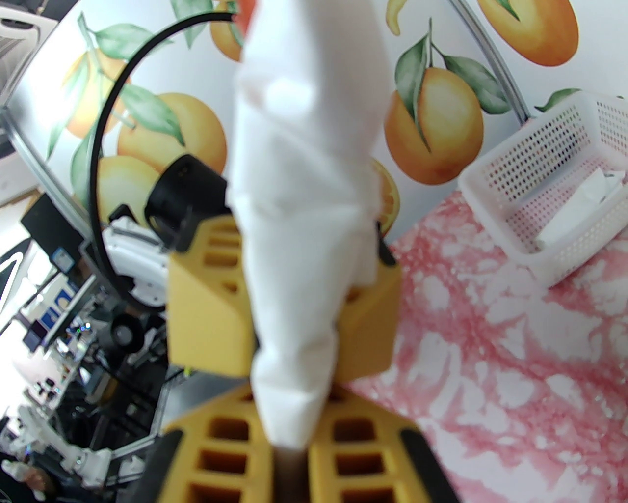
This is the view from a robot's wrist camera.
(1) how much behind pixel (512, 322) is pixel (58, 142)
Round it. Say it as you would aloud.
Solution: Twenty-six centimetres
(2) how much behind the napkin at (300, 195) is pixel (396, 291)
Round it. Say it as you would aloud.
Solution: Three centimetres
(3) how much behind pixel (311, 411) is pixel (91, 471)
Round it. Say it as you would aloud.
Solution: Fifty-five centimetres
(4) What's the camera's distance to pixel (531, 46)? Round it. Say it as you would aloud.
Solution: Forty-five centimetres
(5) Could you estimate how far pixel (209, 105) is from the camera? Round it. Say it as you would aloud.
Solution: Sixty-one centimetres
(6) If I drew a straight line from pixel (58, 142) to the napkin at (300, 195), how long would it be? Round it. Say it as you would aloud.
Solution: Eighty-one centimetres
